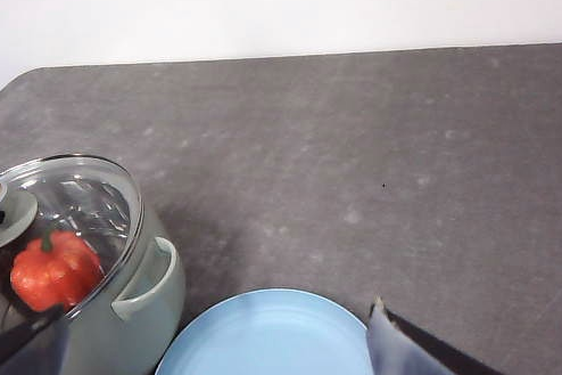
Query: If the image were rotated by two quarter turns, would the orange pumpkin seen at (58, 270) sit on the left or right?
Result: right
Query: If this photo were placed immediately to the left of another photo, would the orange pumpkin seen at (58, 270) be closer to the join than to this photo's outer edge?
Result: no
